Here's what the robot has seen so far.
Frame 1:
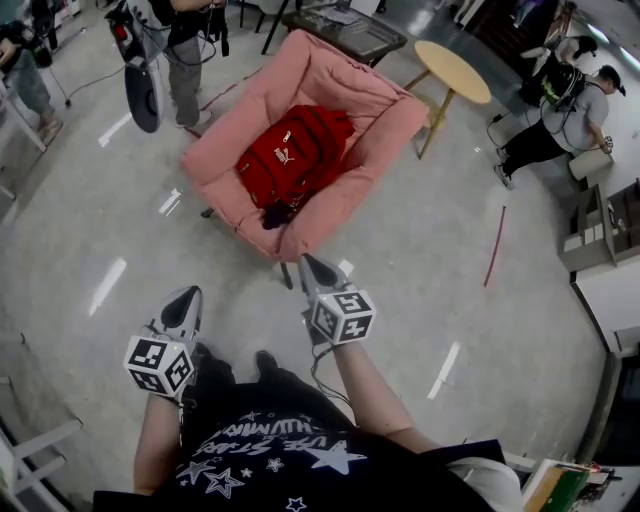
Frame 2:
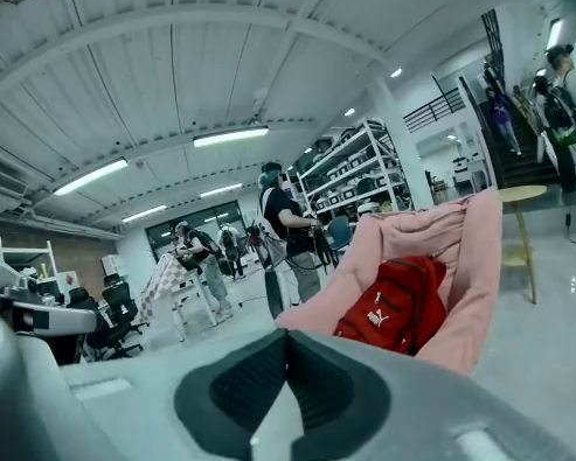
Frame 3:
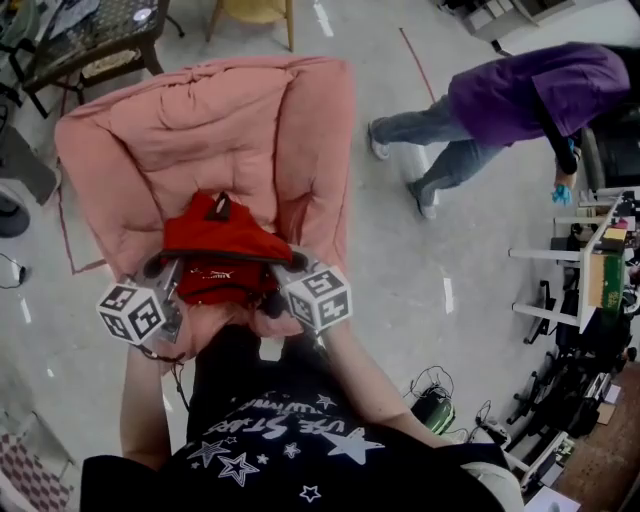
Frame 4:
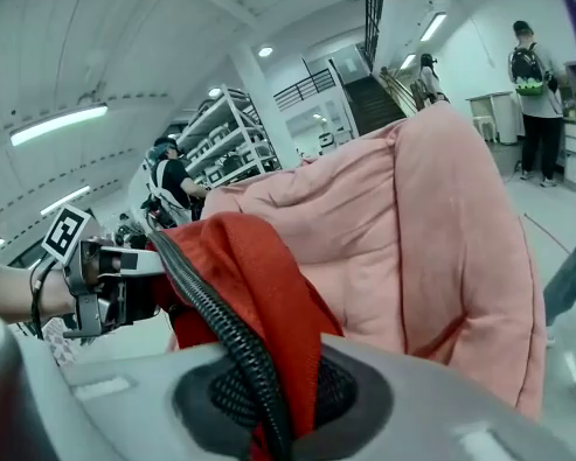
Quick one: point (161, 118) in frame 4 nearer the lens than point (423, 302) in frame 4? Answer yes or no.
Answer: No.
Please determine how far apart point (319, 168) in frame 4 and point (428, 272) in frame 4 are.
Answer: Approximately 0.8 feet.
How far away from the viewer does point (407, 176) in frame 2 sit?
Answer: Approximately 7.6 feet.
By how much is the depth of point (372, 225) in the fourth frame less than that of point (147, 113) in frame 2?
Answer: 4.5 feet.
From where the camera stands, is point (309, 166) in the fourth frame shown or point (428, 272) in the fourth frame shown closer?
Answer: Point (428, 272) in the fourth frame shown.
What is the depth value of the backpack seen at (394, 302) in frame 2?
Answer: Approximately 1.7 feet.
